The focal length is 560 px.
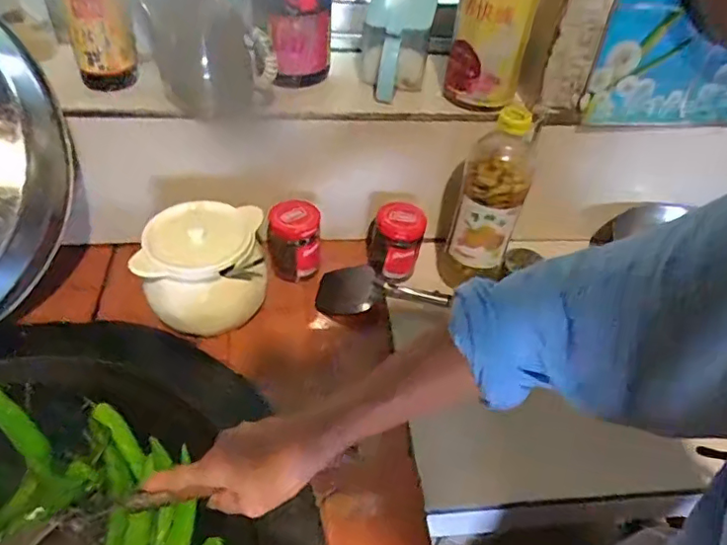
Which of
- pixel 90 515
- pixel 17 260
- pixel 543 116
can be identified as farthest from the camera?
pixel 543 116

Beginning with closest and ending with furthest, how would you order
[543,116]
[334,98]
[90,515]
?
[90,515]
[543,116]
[334,98]

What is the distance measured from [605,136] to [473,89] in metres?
0.220

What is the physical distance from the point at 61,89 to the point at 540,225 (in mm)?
734

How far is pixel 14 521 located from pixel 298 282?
0.402 meters

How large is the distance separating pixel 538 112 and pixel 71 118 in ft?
1.872

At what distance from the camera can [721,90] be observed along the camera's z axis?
78.0 cm

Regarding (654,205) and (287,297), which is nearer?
(287,297)

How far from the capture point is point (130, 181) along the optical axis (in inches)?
28.35

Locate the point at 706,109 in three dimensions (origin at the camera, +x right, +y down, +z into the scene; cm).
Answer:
(49.2, -23.4, 80.5)

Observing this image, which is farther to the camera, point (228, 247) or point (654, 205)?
point (654, 205)

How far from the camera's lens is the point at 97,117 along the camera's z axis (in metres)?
0.661

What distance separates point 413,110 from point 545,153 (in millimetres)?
198

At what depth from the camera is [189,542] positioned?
561 millimetres

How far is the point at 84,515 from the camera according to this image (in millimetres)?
570

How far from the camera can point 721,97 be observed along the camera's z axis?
2.594 feet

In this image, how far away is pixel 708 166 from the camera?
0.862 m

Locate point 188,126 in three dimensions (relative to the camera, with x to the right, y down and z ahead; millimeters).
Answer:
(-216, -180, 693)

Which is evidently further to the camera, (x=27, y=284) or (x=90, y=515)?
(x=27, y=284)

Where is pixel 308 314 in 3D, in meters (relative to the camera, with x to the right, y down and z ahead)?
(-0.074, 0.057, 0.761)

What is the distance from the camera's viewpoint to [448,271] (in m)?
0.810

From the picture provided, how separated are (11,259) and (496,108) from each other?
59.8 centimetres

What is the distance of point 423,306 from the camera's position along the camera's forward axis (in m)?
0.771
